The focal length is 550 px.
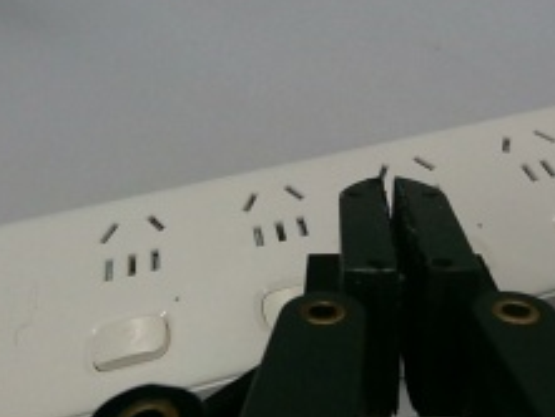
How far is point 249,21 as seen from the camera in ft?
1.006

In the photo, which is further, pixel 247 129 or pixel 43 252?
pixel 247 129

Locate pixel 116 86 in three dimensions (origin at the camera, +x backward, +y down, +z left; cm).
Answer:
(-27.5, -6.0, 7.7)

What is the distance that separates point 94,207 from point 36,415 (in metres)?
0.064

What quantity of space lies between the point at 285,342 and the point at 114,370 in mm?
80

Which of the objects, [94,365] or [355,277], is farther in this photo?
[94,365]

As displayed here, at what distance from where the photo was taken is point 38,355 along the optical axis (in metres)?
0.138

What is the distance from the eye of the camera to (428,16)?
285 mm

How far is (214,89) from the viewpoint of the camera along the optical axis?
26.2 cm

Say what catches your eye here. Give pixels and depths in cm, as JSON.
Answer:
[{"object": "strip", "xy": [187, 265], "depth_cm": 15.1}]

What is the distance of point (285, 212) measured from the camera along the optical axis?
0.160 meters

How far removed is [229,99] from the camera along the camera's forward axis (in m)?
0.254

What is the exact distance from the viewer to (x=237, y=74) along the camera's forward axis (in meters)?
0.269

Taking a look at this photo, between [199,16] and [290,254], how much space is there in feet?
0.704

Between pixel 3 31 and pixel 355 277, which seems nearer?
pixel 355 277

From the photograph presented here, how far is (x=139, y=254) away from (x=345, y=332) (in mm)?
102

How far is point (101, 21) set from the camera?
1.078 feet

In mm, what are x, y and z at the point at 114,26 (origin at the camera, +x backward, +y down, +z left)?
(-321, -105, 92)
